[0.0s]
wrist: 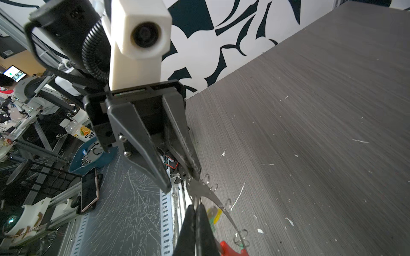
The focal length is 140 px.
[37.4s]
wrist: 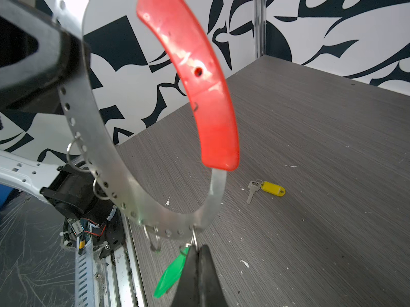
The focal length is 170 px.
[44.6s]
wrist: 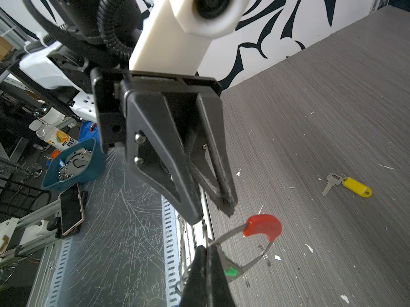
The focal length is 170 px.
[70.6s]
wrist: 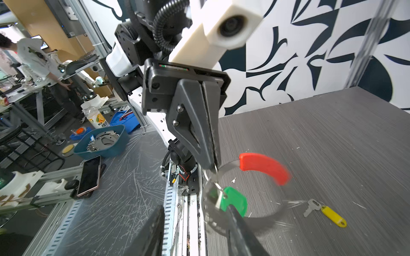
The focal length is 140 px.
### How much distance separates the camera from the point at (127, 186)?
About 21.2 inches from the camera.

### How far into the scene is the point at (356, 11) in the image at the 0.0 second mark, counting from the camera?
I'd say 18.8 inches.

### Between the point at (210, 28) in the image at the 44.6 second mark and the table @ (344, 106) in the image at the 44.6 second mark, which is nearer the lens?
The point at (210, 28) in the image at the 44.6 second mark is in front.

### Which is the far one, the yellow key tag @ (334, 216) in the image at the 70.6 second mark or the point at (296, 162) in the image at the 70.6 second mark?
The farther one is the point at (296, 162) in the image at the 70.6 second mark.

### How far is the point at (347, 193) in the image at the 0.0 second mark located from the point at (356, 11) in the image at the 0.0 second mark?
approx 22.8 inches

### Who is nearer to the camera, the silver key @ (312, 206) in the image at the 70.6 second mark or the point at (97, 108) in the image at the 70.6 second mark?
The silver key @ (312, 206) in the image at the 70.6 second mark is in front.

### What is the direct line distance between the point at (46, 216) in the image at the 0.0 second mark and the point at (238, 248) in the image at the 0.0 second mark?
Looks like 34.1 inches.

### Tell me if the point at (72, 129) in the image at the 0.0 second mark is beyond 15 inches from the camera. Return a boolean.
true

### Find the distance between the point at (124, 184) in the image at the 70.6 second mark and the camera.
21.7 inches from the camera.

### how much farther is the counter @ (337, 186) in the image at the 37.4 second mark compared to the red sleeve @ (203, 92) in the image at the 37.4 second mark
Around 10.5 inches, I think.

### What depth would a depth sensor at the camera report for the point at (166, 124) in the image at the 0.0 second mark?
It's about 6.5 inches away.

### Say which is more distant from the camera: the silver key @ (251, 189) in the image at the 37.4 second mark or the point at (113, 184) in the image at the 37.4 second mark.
The silver key @ (251, 189) in the image at the 37.4 second mark is farther.

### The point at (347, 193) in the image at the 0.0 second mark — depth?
10.5 inches, roughly.

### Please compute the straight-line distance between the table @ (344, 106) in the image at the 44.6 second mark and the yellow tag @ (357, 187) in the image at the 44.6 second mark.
Approximately 8.1 inches.

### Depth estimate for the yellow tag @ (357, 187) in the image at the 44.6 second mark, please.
Depth: 13.0 inches.

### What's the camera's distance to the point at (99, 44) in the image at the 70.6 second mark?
Approximately 21.3 inches.

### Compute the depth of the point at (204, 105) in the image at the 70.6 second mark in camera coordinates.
It's about 5.3 inches away.

